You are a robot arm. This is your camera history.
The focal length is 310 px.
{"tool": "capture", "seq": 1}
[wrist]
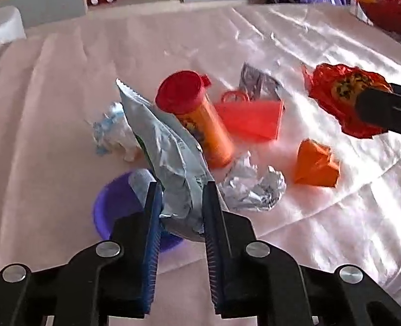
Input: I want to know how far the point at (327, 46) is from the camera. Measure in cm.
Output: 41.6cm
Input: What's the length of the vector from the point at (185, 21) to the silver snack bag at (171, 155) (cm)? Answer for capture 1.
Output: 39.6cm
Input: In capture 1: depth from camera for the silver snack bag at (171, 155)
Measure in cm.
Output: 14.9cm
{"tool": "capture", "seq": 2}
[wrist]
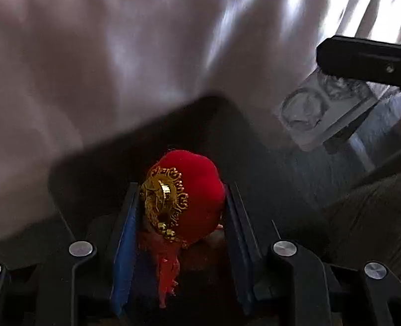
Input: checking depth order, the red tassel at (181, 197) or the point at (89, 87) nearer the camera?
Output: The red tassel at (181, 197)
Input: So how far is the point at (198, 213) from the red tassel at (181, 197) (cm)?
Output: 0.8cm
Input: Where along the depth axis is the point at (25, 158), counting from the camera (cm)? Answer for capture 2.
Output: 21.0cm
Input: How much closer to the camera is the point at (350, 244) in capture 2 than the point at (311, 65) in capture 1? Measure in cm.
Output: 12.2cm
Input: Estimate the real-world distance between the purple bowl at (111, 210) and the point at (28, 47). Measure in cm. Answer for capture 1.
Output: 35.1cm
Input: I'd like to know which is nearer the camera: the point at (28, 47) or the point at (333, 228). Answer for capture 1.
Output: The point at (333, 228)
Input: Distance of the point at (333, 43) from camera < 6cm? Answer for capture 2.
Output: Nope
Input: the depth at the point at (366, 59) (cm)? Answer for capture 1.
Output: 39.4cm
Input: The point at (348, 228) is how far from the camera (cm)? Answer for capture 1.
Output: 21.5cm
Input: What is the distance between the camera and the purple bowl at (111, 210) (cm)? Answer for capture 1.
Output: 21.8cm
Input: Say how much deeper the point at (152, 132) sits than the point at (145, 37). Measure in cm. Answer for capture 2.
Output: 9.8cm
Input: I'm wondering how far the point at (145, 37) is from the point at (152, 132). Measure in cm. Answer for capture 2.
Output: 10.9cm
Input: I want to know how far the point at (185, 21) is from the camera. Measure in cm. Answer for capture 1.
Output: 47.1cm
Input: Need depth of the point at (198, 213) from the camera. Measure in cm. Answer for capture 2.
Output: 10.5cm
